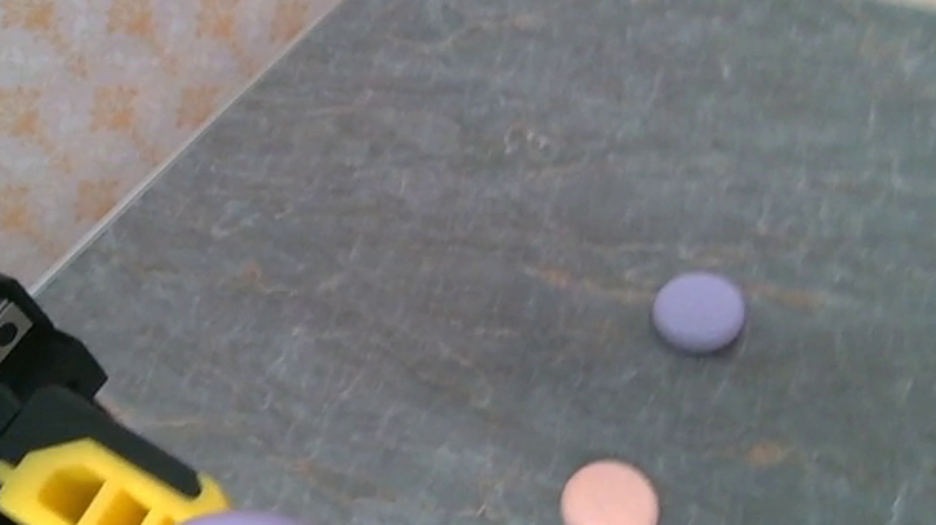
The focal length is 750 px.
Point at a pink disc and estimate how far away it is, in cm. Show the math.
Position in the image: (607, 503)
Edges: (562, 507), (657, 507)
Apparent size = 657 - 562 = 95 px
Actual size ≈ 4.8 cm
Distance from the camera = focal length × actual size / apparent size = 750 × 4.8 / 95 = 37.9 cm
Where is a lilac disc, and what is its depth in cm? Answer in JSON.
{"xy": [701, 307], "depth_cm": 42.9}
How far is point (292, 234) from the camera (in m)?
0.600
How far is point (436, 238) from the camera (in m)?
0.546
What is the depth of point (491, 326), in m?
0.492
